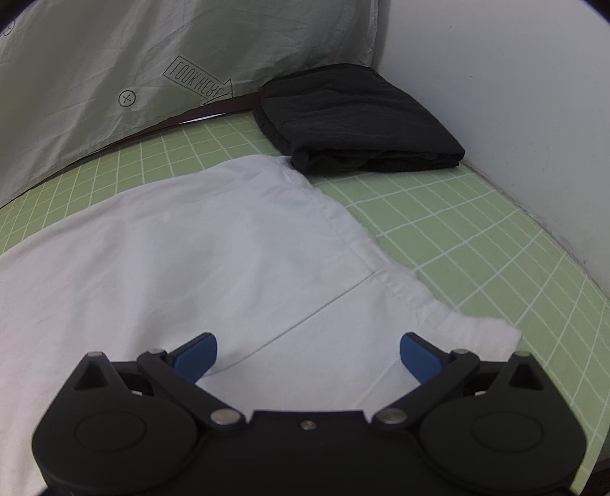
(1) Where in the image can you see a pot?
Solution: no pot visible
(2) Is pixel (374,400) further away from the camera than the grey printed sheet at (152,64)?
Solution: no
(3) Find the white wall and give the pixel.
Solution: (514,95)
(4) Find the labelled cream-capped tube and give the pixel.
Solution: no labelled cream-capped tube visible
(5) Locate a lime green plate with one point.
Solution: lime green plate not found
